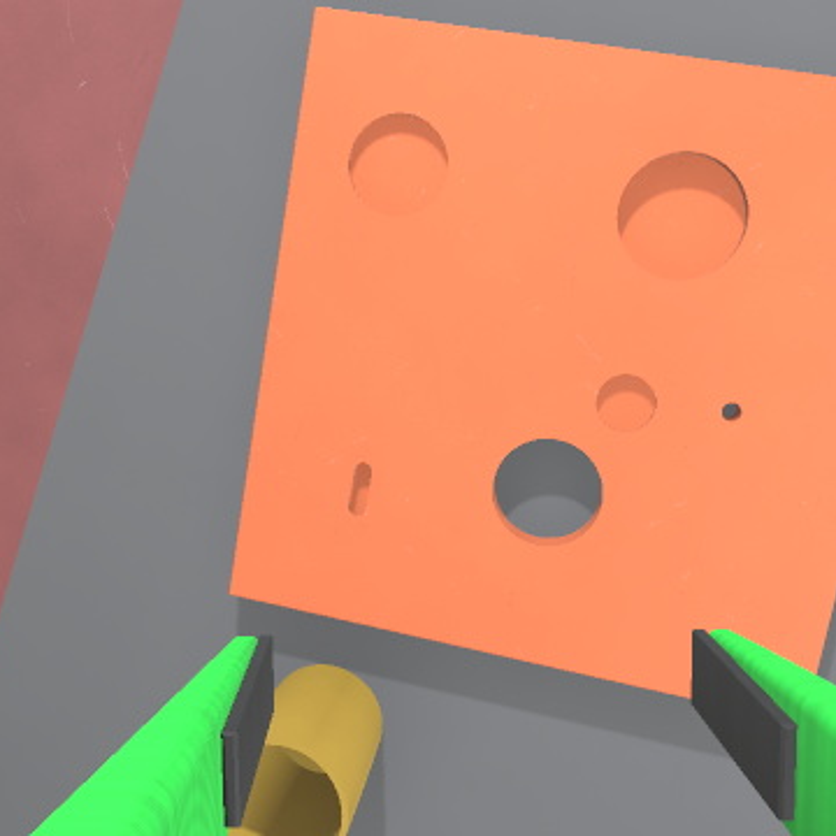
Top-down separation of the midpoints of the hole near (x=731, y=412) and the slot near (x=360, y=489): 0.120 m
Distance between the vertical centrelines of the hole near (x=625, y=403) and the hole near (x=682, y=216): 0.059 m
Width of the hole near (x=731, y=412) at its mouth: 0.006 m
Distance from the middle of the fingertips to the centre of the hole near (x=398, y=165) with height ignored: 0.108 m
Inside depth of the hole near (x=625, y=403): 0.003 m
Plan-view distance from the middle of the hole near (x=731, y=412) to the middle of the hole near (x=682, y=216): 0.061 m
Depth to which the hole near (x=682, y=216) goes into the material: 0.006 m
